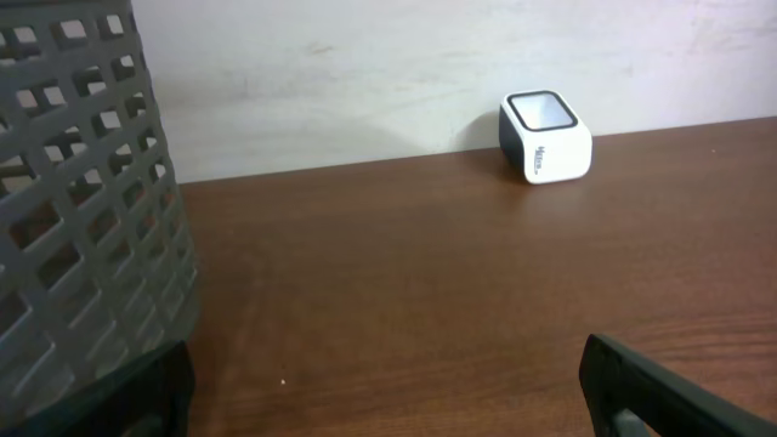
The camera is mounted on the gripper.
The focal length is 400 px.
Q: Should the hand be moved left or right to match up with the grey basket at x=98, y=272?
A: left
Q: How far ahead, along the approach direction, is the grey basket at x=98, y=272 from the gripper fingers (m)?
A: about 0.104 m
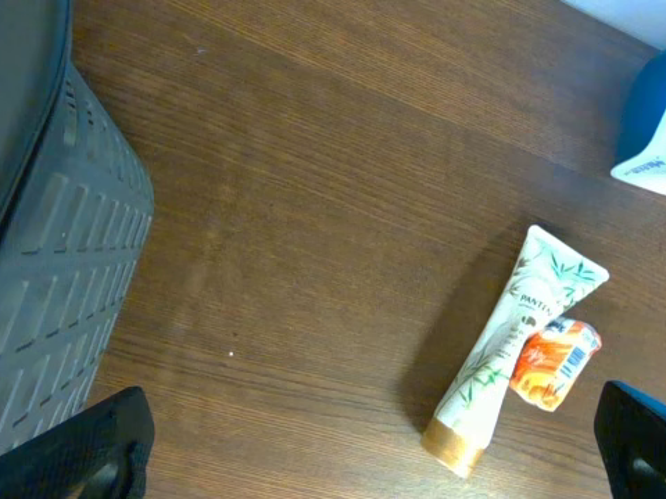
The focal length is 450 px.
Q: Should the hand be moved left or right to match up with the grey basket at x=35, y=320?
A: left
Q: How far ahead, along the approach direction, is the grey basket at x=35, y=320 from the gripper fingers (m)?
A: about 0.066 m
